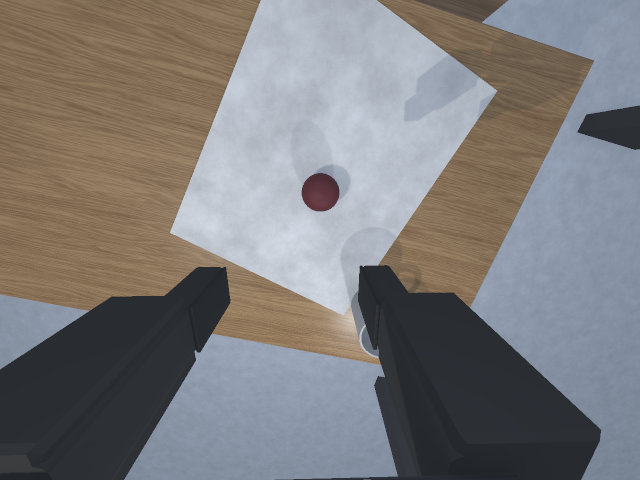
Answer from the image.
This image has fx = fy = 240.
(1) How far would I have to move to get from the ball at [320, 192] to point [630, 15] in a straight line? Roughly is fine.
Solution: 160cm
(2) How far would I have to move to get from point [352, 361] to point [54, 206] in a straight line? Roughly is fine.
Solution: 147cm
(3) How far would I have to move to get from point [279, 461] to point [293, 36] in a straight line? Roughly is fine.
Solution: 233cm
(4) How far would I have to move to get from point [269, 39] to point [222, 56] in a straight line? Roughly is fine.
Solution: 7cm
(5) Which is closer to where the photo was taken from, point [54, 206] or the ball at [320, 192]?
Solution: the ball at [320, 192]
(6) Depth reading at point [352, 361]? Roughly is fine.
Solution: 146cm
